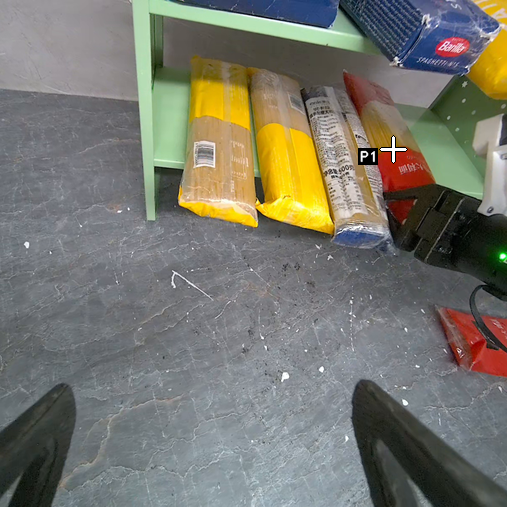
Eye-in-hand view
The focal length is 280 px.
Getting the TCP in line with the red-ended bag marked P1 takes 236 millimeters right and 22 millimeters up.
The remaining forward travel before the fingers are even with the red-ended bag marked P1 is 314 millimeters.
